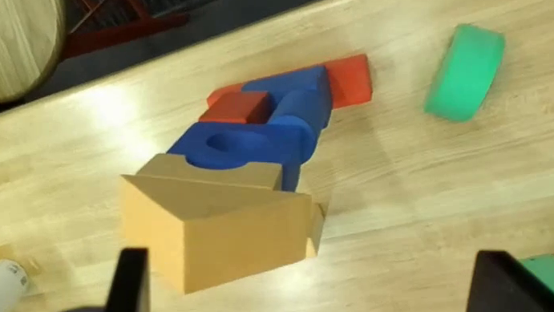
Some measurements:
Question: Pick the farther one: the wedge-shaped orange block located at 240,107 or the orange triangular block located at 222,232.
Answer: the wedge-shaped orange block

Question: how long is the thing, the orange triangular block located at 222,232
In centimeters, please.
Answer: 9.5 centimeters

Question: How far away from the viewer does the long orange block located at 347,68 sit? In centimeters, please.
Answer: 51.9 centimeters

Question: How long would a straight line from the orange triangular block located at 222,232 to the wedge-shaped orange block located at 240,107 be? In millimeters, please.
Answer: 183 millimeters

